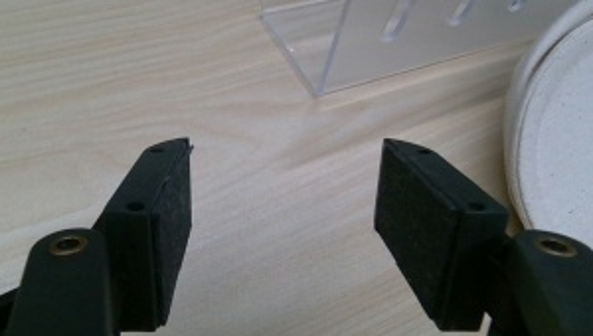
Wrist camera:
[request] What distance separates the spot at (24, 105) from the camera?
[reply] 170 mm
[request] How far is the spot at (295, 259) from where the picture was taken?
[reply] 156 mm
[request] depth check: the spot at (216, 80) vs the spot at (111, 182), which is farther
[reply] the spot at (216, 80)
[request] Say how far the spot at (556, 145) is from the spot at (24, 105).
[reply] 219 mm
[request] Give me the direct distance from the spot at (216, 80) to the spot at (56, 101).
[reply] 71 mm
